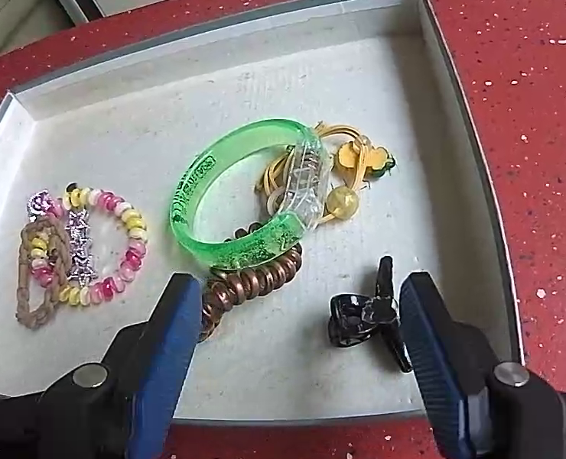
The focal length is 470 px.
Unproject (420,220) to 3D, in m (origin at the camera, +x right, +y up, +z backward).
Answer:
(0.057, 0.003, -0.190)

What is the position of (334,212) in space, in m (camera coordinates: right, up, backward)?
(0.022, 0.007, -0.196)

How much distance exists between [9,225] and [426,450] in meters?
0.272

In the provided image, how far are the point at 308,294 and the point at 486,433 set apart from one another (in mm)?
123

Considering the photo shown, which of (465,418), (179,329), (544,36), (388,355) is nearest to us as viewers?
(465,418)

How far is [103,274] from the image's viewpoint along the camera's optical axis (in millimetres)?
228

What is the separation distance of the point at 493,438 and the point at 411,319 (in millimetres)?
43

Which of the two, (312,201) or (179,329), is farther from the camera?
(312,201)

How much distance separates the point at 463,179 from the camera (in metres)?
0.184

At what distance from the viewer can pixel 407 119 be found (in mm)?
218

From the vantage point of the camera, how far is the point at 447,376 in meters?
0.082

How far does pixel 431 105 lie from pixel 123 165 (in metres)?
0.174

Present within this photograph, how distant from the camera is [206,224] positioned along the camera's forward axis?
224mm

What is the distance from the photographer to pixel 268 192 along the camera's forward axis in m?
0.210

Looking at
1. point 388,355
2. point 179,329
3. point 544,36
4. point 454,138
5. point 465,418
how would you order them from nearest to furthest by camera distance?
point 465,418, point 179,329, point 388,355, point 454,138, point 544,36

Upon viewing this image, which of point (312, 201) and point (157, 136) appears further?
point (157, 136)

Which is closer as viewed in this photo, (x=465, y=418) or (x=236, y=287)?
(x=465, y=418)

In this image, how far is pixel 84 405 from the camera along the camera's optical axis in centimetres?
7.3

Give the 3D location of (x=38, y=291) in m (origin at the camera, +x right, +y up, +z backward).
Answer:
(-0.134, -0.038, -0.234)

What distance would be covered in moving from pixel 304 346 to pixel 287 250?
3.8 centimetres

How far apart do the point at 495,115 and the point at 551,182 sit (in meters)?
0.046

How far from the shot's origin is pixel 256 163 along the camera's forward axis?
231mm

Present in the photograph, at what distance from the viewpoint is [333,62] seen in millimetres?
253
